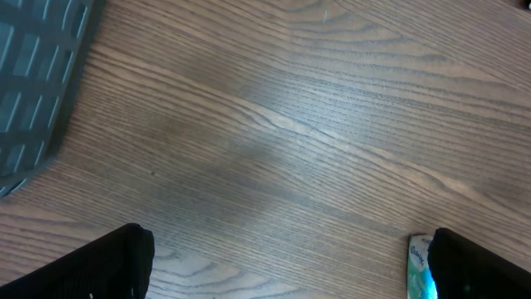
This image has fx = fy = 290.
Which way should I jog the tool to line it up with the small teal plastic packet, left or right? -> right
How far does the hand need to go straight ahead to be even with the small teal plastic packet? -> 12.9 cm
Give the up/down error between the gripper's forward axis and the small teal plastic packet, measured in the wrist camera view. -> down 18.7 cm
